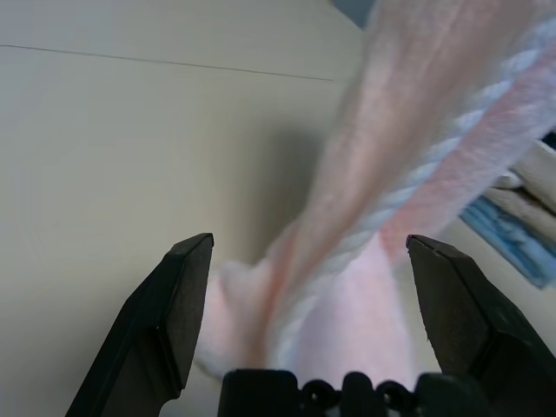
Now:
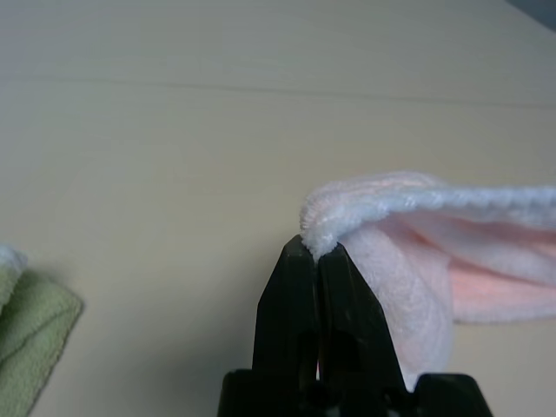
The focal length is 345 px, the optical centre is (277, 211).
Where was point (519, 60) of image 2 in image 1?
[316, 31]
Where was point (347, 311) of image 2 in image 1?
on the gripper
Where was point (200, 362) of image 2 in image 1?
out of view
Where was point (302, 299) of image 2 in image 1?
on the gripper
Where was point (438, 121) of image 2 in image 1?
[222, 87]
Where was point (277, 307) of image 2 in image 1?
on the gripper
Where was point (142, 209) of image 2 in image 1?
out of view
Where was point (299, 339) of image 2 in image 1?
on the gripper
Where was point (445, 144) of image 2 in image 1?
[226, 113]
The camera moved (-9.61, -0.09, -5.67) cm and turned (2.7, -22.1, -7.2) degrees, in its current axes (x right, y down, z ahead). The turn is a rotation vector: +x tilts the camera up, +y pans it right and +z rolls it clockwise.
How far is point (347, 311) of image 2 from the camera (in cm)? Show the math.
Match in image 1: it moves with the camera, so can't triangulate
Depth by eye ~ 7.7 cm
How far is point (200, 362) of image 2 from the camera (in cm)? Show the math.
Match in image 1: out of view, so can't triangulate
Depth by eye ~ 18.5 cm
